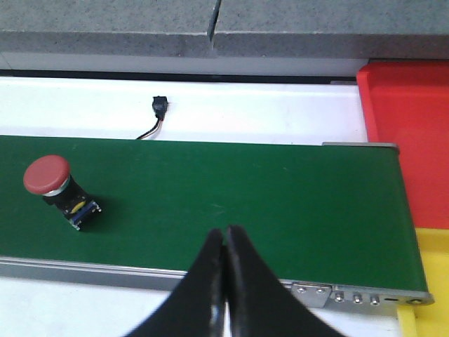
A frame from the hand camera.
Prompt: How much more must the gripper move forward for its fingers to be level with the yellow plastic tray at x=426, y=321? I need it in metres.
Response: 0.16 m

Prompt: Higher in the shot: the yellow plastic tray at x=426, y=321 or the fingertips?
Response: the fingertips

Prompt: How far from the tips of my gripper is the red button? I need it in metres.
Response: 0.23 m

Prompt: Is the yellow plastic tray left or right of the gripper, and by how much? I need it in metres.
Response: 0.19 m right

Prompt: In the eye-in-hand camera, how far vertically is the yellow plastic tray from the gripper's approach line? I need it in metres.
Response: 0.19 m down

